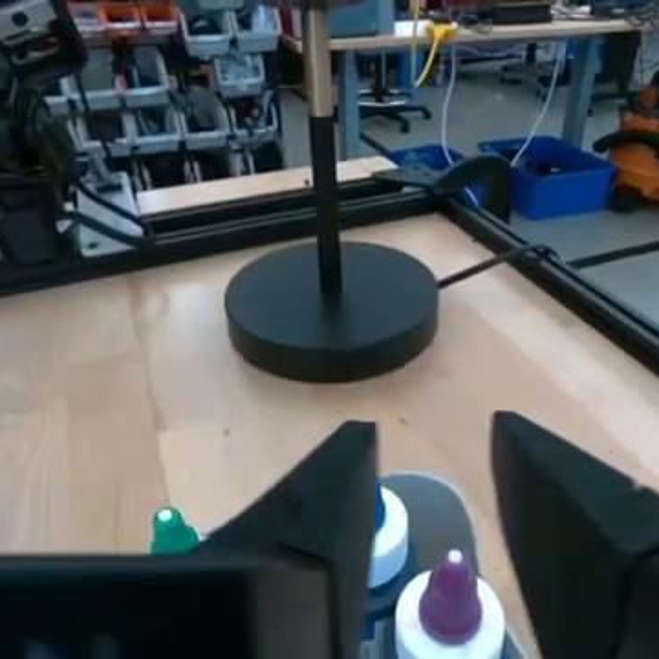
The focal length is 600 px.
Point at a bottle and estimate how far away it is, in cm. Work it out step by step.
Location: (451, 615)
Opposite edges: (398, 604), (500, 604)
Size in the image = 500 - 398 = 102 px
True size ≈ 2.5 cm
Distance = focal length · true size / size in the image = 600 · 2.5 / 102 = 14.7 cm
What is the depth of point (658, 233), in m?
2.44
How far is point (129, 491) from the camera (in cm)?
30.5
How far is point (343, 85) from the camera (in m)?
2.36
